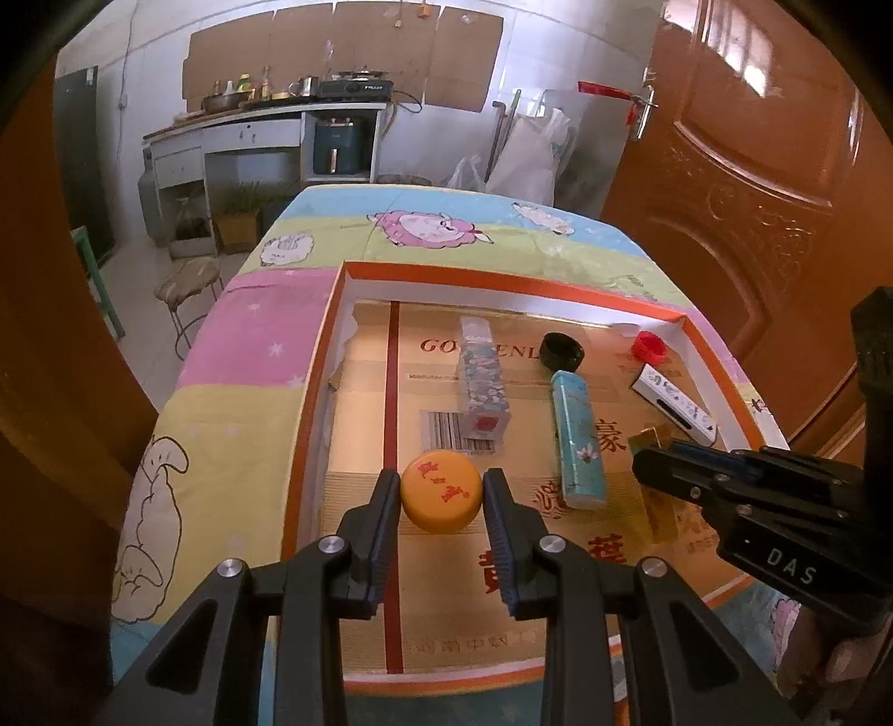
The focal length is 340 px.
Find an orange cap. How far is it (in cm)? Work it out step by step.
Location: (440, 491)
Opposite edges: (441, 450), (441, 534)
Apparent size = 534 - 450 = 84 px
True size ≈ 3.0 cm
Distance from the camera = focal length * true size / apparent size = 340 * 3.0 / 84 = 12.1 cm
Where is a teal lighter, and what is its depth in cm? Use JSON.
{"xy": [574, 440], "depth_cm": 16.3}
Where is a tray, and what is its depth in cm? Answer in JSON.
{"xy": [502, 282], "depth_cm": 23.2}
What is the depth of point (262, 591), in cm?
6.3
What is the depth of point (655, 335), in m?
0.25
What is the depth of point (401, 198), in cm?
40.5
